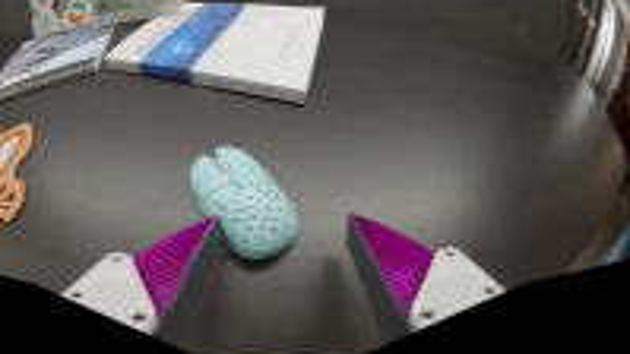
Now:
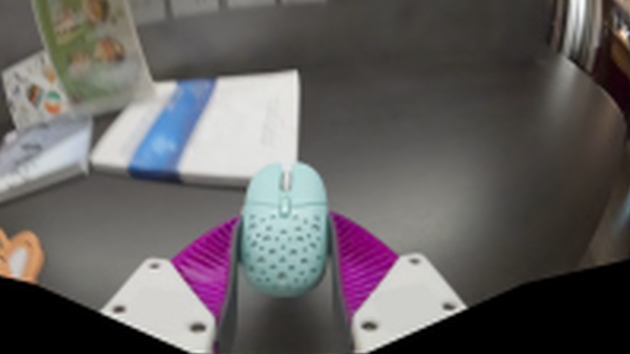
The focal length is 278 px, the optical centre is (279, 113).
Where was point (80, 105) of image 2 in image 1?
[104, 16]
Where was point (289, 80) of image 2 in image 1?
[315, 13]
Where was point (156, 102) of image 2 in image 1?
[181, 16]
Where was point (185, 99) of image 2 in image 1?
[209, 15]
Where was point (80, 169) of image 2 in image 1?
[92, 66]
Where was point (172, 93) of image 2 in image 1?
[198, 9]
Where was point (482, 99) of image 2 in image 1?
[499, 78]
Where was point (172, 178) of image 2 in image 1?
[183, 79]
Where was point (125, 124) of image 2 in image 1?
[146, 31]
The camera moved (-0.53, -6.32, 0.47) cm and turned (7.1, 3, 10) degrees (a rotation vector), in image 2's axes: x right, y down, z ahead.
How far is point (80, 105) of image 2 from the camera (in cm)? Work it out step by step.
In image 1: (104, 16)
Lens distortion: too large to triangulate
Depth by eye ≈ 45.2 cm
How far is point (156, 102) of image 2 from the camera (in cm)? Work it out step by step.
In image 1: (181, 16)
Lens distortion: too large to triangulate
Depth by eye ≈ 44.7 cm
